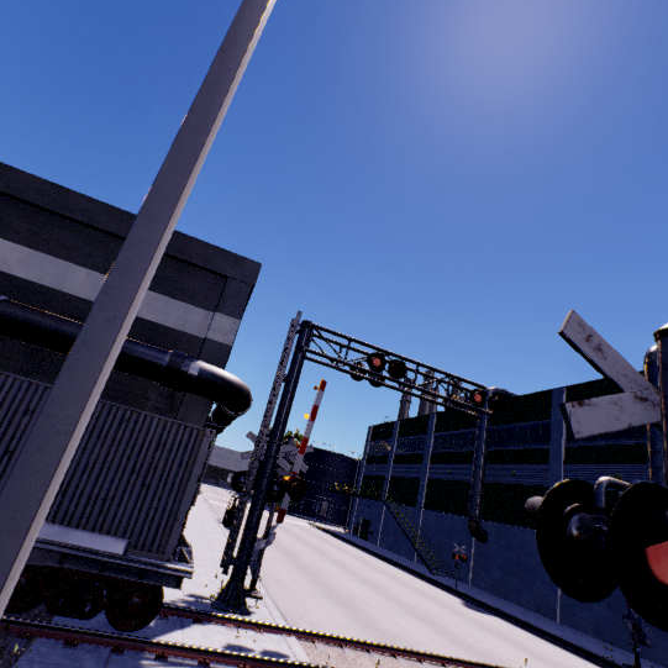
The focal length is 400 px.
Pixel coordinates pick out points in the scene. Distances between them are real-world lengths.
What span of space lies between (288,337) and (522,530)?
82.0 feet

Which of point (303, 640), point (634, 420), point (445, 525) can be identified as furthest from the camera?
point (445, 525)

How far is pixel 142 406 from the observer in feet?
40.3

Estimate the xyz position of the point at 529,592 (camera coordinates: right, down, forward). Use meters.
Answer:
(12.85, 17.14, 25.99)

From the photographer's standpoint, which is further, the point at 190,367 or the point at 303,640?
the point at 190,367

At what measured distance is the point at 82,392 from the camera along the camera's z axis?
1.92 meters

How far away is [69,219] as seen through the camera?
519 inches

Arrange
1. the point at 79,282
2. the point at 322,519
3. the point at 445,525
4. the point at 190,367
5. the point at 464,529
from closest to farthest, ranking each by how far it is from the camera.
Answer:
the point at 190,367 < the point at 79,282 < the point at 464,529 < the point at 445,525 < the point at 322,519

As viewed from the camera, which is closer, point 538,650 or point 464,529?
point 538,650

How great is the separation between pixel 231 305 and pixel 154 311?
2.59 meters

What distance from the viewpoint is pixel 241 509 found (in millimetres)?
10977

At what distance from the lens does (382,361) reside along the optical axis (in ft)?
44.7

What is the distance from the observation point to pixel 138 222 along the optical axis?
2.29 metres

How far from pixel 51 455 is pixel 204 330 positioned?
1240 centimetres

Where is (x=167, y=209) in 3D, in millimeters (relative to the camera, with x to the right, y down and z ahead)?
(-1012, -747, 2380)

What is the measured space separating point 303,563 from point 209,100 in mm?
24287

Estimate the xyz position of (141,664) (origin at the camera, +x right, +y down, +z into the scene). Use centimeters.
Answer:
(-331, 568, 635)

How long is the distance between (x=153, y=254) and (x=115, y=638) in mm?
7992

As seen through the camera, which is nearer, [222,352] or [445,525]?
[222,352]

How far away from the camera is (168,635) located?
7742mm

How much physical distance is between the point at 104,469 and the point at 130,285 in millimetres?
6947

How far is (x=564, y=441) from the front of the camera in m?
27.8

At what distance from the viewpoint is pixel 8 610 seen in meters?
6.43
